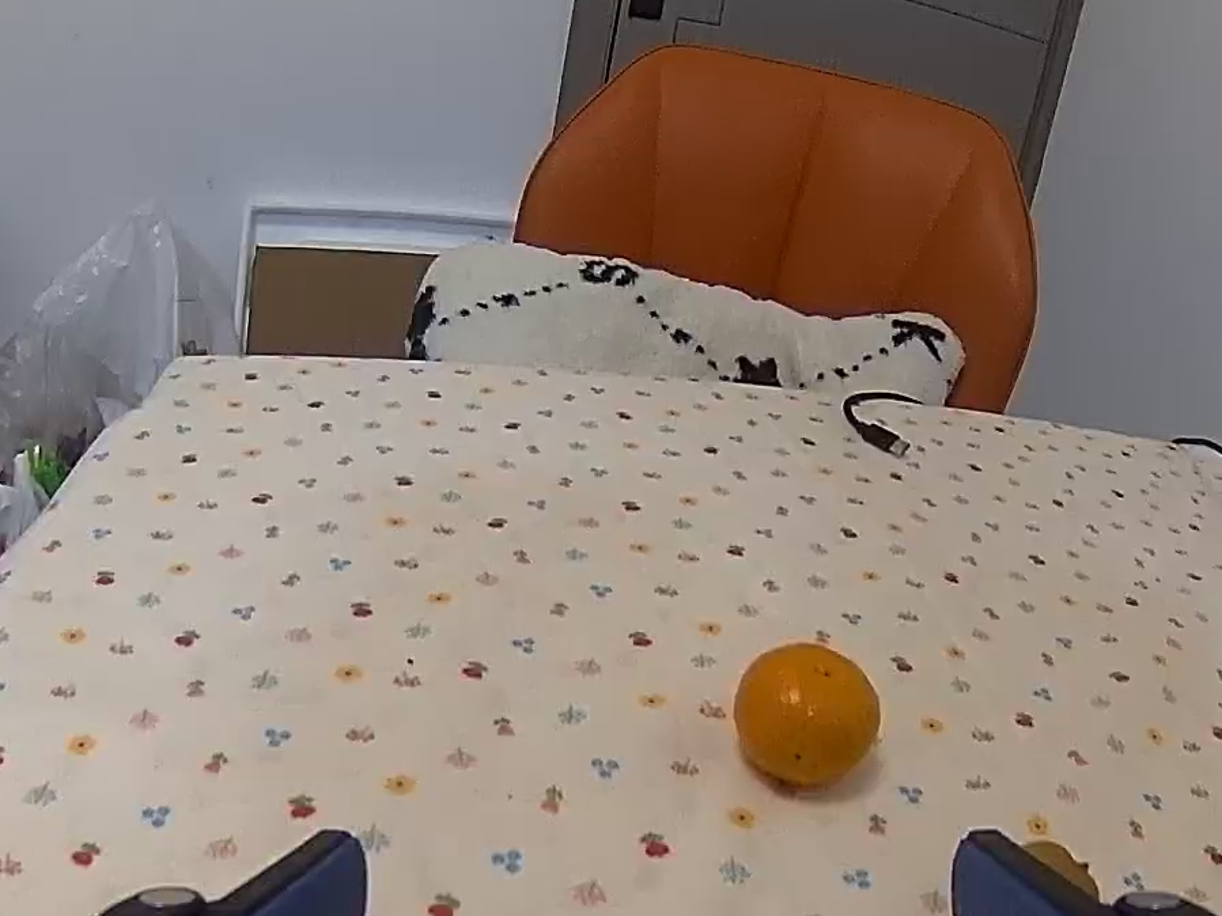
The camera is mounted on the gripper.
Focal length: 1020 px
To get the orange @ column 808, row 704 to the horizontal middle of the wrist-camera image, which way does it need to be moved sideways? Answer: Left
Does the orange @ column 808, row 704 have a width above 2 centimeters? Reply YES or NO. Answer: YES
